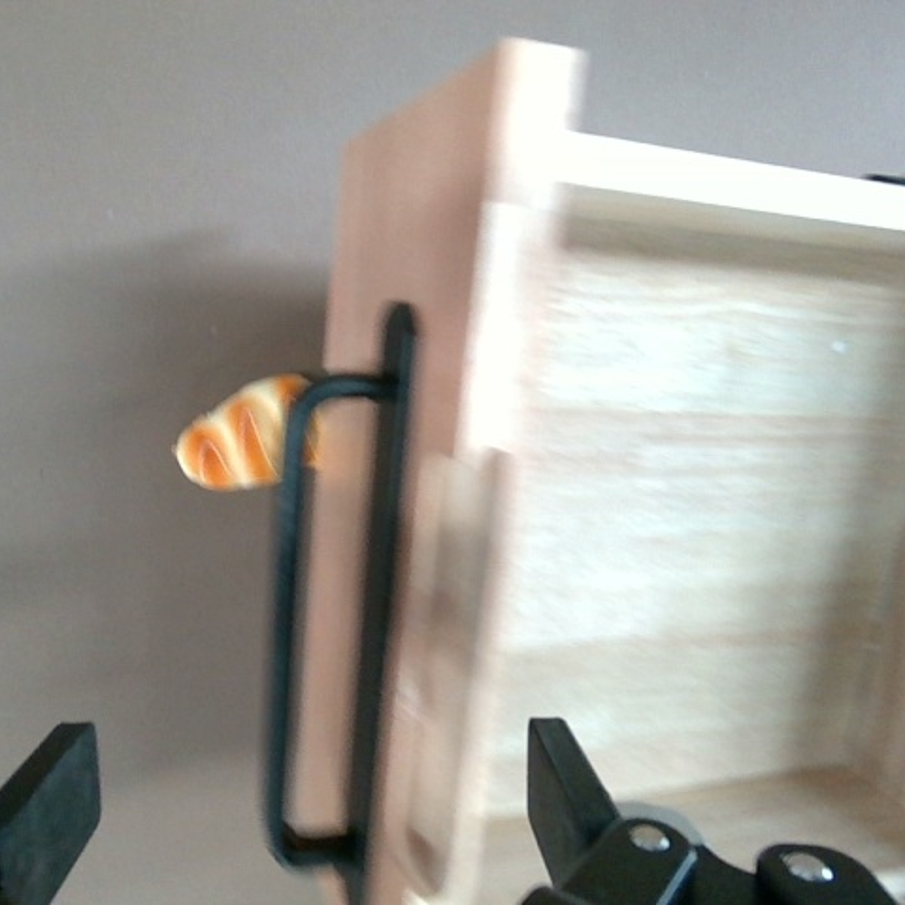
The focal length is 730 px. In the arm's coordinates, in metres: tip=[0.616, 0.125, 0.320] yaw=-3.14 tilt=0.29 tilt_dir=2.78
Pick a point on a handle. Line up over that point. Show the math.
Handle: pixel (287, 604)
Spot straight below the gripper: (204, 425)
Gap right in the picture: about 0.007 m
Gap up in the picture: about -0.008 m
Picture right, in the arm's axes = (cos(yaw), sin(yaw)) = (cos(-3.14), sin(-3.14)) = (-1.000, -0.002)
Picture up, in the arm's axes = (-sin(yaw), cos(yaw)) = (0.002, -1.000)
Move = gap right * picture right + gap up * picture up = 0.007 * (-1.000, -0.002) + (-0.008) * (0.002, -1.000) = (-0.007, 0.008) m
New position = tip + move = (0.616, 0.125) + (-0.007, 0.008) = (0.609, 0.133) m
Length of the move = sqrt((-0.007)^2 + 0.008^2) = 0.011 m
Lined up to begin with (within 0.02 m)? 0.011 < 0.02, so yes
